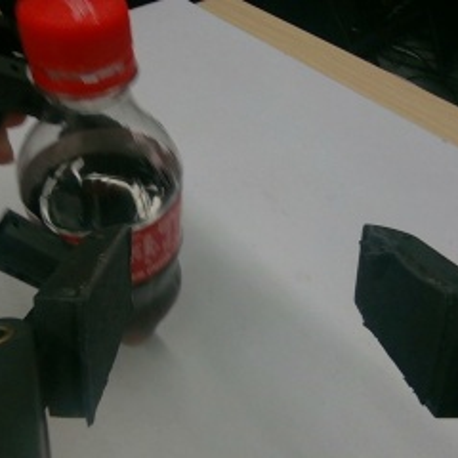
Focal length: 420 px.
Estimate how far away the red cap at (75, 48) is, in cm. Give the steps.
Physical span ~ 3.0 cm
Edge pixels: (23, 48), (132, 48)
Span in pixels = 132 - 23 = 109 px
Depth = focal length * physical span / span in pixels = 420 * 3.0 / 109 = 11.6 cm
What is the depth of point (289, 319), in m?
0.266
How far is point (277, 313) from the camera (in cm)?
26.8
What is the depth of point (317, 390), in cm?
23.8
